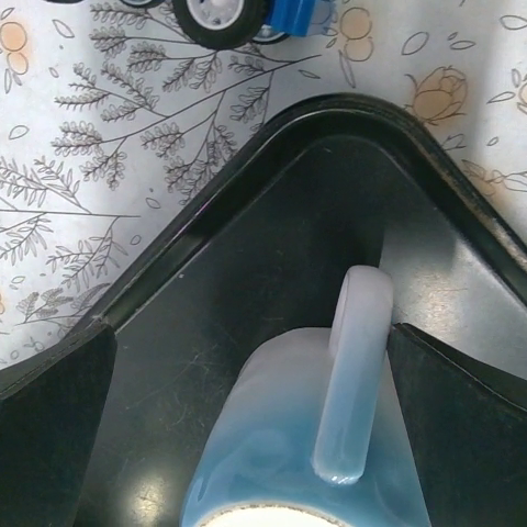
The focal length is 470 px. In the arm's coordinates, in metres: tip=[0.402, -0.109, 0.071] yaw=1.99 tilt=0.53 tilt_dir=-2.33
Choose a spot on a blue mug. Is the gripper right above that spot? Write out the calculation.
Blue mug: pixel (305, 463)
Spot straight below the gripper: (285, 263)
Error right in the picture ≈ 0.020 m
Error up in the picture ≈ -0.033 m
Picture right, in the arm's axes = (cos(yaw), sin(yaw)) = (cos(1.99), sin(1.99)) = (-0.407, 0.913)
Picture up, in the arm's axes = (-sin(yaw), cos(yaw)) = (-0.913, -0.407)
Move = error right · picture right + error up · picture up = 0.020 · (-0.407, 0.913) + (-0.033) · (-0.913, -0.407) = (0.022, 0.032) m
Goal = tip + move = (0.402, -0.109) + (0.022, 0.032) = (0.424, -0.077) m
Distance to move = √(0.022² + 0.032²) = 0.039 m
Lined up (within 0.02 m)? 0.039 ≥ 0.02, so no
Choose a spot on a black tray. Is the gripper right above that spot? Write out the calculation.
Black tray: pixel (342, 192)
Spot straight below the gripper: (285, 263)
Error right in the picture ≈ 0.022 m
Error up in the picture ≈ 0.032 m
Picture right, in the arm's axes = (cos(yaw), sin(yaw)) = (cos(1.99), sin(1.99)) = (-0.407, 0.913)
Picture up, in the arm's axes = (-sin(yaw), cos(yaw)) = (-0.913, -0.407)
Move = error right · picture right + error up · picture up = 0.022 · (-0.407, 0.913) + 0.032 · (-0.913, -0.407) = (-0.038, 0.007) m
Goal = tip + move = (0.402, -0.109) + (-0.038, 0.007) = (0.364, -0.102) m
Distance to move = √((-0.038)² + 0.007²) = 0.039 m
Lined up (within 0.02 m)? 0.039 ≥ 0.02, so no
